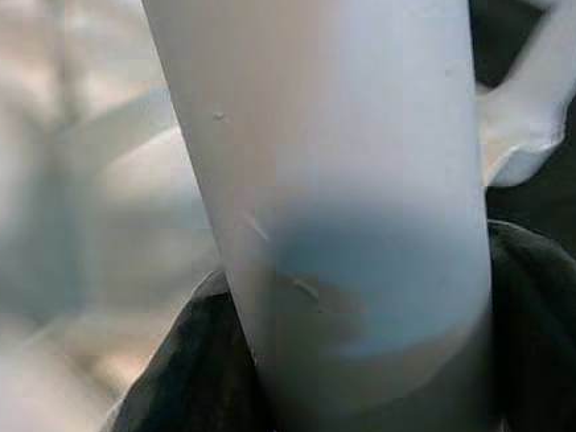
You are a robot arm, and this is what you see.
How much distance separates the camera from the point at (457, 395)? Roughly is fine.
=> Roughly 68 millimetres.
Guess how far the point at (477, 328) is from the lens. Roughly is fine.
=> Roughly 67 millimetres.
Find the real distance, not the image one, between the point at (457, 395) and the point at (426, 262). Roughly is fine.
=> Roughly 20 millimetres.
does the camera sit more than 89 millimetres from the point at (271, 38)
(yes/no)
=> No.
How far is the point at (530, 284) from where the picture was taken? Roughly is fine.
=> Roughly 66 millimetres.
